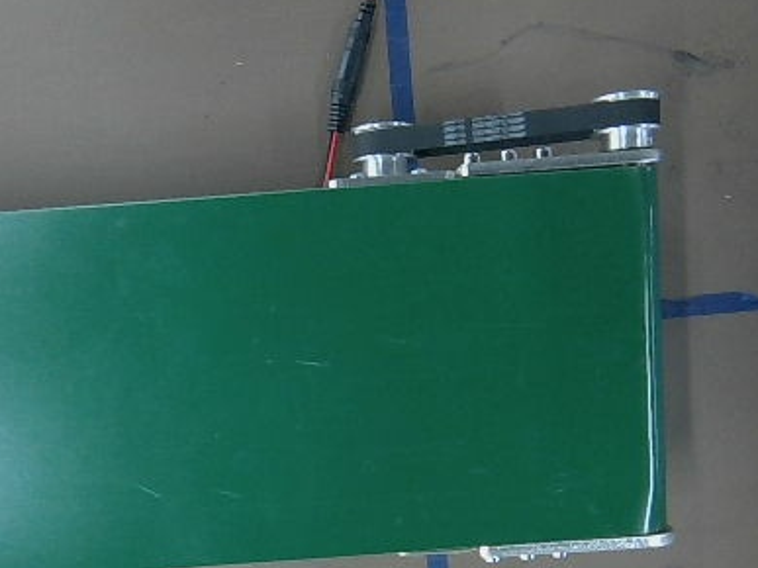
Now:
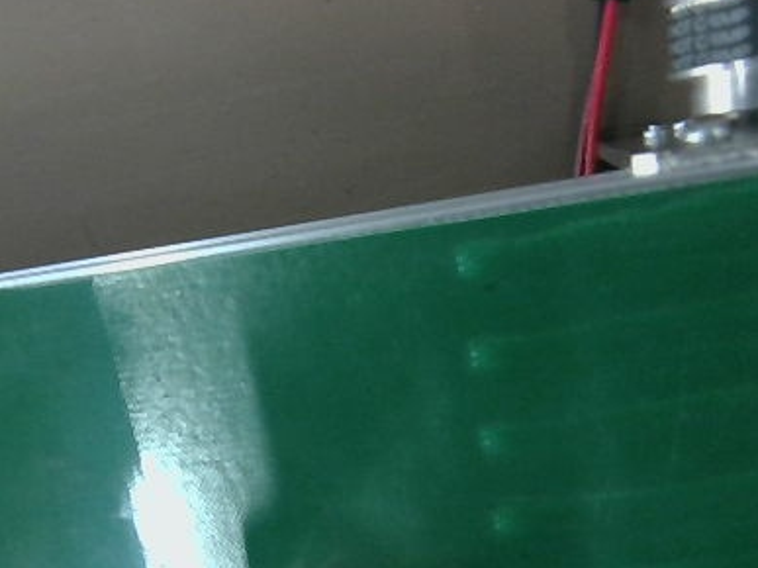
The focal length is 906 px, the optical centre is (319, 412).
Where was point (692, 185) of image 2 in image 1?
[350, 192]
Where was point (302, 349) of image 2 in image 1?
[190, 251]
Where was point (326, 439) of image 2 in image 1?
[197, 293]
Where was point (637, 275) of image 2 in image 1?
[330, 227]
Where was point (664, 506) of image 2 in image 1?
[342, 328]
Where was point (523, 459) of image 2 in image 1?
[283, 305]
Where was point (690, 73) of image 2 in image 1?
[359, 159]
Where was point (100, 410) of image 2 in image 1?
[92, 275]
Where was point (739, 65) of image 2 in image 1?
[378, 157]
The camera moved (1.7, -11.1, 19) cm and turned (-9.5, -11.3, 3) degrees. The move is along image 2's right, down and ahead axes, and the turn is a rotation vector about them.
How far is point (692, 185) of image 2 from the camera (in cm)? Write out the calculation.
Match in image 1: (350, 192)
Lens distortion: small
With the camera's turn undone = (350, 192) rotated by (9.5, 11.3, -3) degrees = (523, 10)
Parallax in y = 10 − 185 = -175 px
Pixels from centre = 10 − 412 = -402 px
Depth = (focal length × move down − pixels from centre × move ahead) ÷ parallax = (906 × (-11.1) − (-402) × 19) ÷ (-175) = (-10056.6 − (-7638)) ÷ (-175) = -2418.6 ÷ (-175) = 13.8 cm
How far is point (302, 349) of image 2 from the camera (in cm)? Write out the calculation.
Match in image 1: (190, 251)
Lens distortion: small
With the camera's turn undone = (190, 251) rotated by (9.5, 11.3, -3) degrees = (356, 94)
Parallax in y = 94 − 349 = -255 px
Pixels from centre = 94 − 412 = -318 px
Depth = (focal length × move down − pixels from centre × move ahead) ÷ parallax = (906 × (-11.1) − (-318) × 19) ÷ (-255) = (-10056.6 − (-6042)) ÷ (-255) = -4014.6 ÷ (-255) = 15.7 cm
